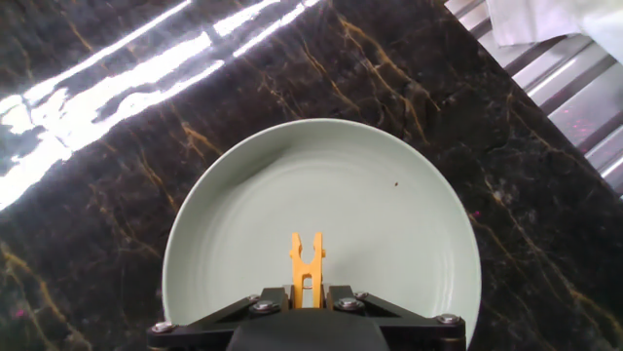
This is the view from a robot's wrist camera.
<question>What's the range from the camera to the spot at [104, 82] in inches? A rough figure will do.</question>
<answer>approximately 13 inches</answer>
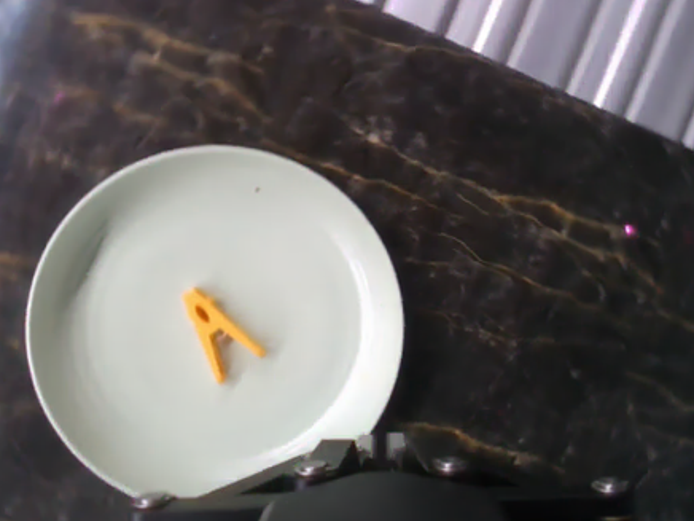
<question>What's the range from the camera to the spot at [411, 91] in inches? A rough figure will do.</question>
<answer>approximately 16 inches</answer>
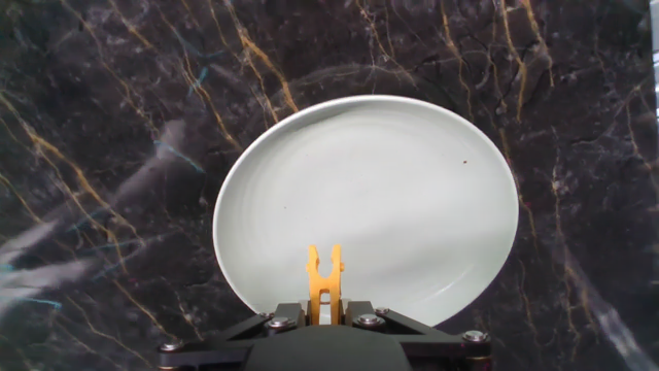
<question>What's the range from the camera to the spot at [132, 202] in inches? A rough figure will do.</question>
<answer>approximately 12 inches</answer>
